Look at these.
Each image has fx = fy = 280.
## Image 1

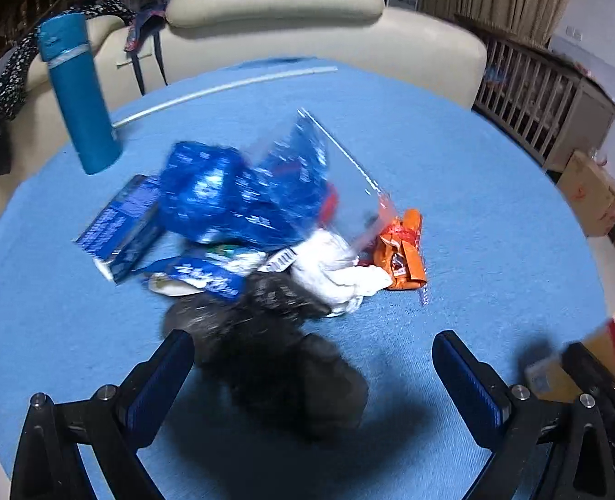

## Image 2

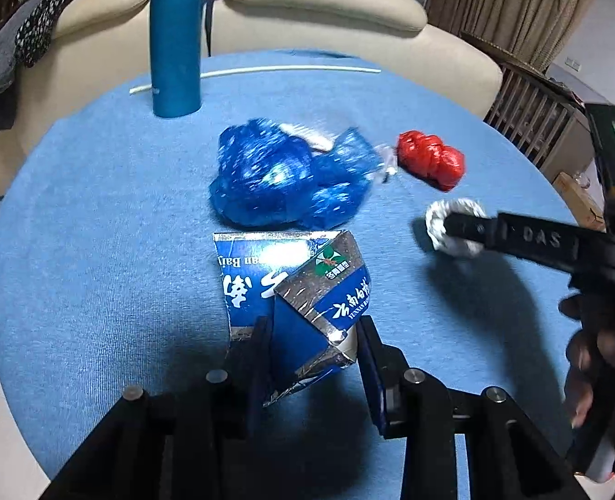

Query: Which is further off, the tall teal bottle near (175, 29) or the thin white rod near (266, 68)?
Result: the thin white rod
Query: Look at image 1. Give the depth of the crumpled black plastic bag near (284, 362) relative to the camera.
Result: 11cm
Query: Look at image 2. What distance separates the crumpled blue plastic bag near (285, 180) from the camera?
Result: 16cm
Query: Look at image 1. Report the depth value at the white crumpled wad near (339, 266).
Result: 15cm
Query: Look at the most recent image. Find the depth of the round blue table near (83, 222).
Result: 17cm
